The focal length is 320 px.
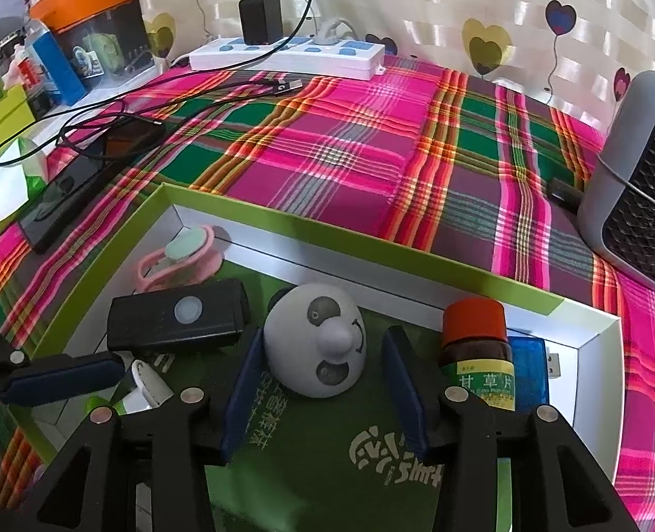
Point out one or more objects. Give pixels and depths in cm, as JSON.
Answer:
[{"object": "shallow green-rimmed box", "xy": [374, 246], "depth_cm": 12.6}, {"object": "black remote", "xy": [178, 317], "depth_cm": 11.7}, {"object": "pink clip", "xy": [181, 255], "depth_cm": 13.5}, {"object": "plaid tablecloth", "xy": [374, 155], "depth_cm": 20.8}, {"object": "red cap", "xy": [474, 320], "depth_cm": 10.9}]

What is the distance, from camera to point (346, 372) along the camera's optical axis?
11.3 centimetres

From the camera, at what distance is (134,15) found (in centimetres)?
28.8

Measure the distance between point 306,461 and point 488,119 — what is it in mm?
306

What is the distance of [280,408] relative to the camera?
0.387 ft

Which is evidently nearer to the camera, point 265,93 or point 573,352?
point 573,352

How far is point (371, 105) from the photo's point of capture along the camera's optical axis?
0.847 feet

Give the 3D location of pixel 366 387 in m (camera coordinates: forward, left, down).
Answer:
(0.122, -0.016, 0.050)

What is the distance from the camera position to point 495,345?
10.0cm

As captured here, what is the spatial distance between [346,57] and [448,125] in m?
0.13

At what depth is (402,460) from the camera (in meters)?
0.10

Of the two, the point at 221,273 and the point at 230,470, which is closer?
the point at 230,470

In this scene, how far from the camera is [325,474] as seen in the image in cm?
10.3

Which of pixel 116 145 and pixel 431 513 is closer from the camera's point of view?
pixel 431 513

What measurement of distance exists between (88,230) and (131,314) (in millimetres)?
117

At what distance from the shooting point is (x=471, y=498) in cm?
4.5

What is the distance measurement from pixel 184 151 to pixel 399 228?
0.17m

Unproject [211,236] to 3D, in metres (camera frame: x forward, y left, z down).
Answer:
(0.144, 0.055, -0.014)
